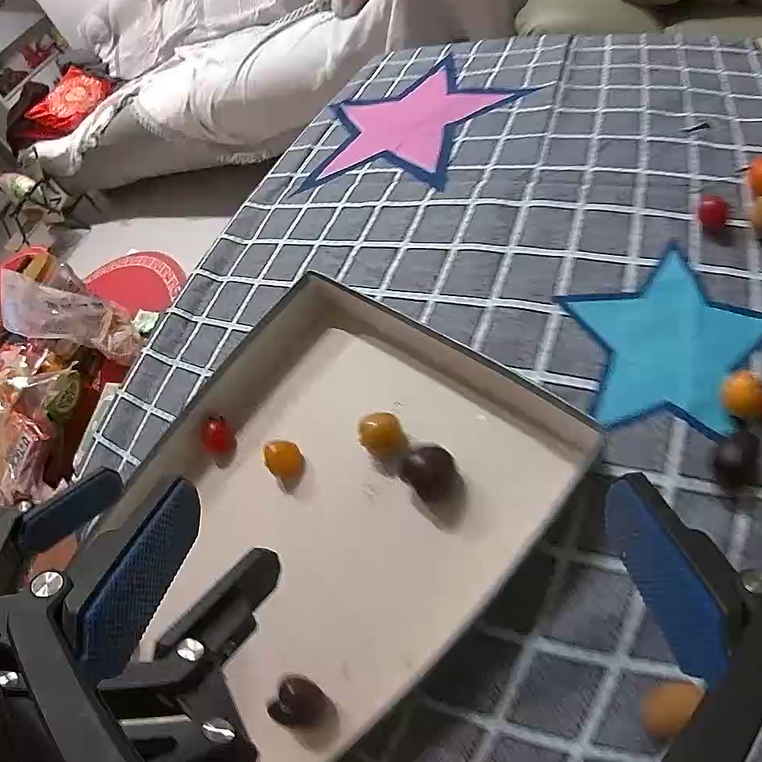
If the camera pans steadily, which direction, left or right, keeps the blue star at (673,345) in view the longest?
right
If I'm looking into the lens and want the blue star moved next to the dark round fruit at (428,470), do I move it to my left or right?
right
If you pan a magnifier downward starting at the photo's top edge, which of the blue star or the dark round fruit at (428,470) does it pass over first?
the blue star
